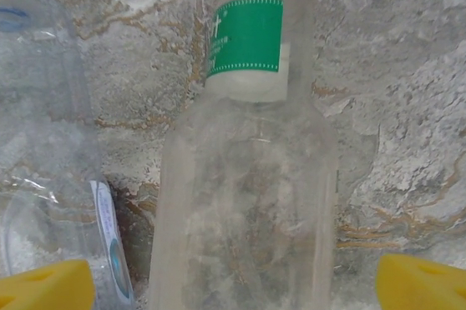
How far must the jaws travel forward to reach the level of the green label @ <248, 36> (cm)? 4.8 centimeters
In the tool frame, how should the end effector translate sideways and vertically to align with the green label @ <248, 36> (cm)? right 0.5 centimeters, then up 6.0 centimeters
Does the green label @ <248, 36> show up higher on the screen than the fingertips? yes
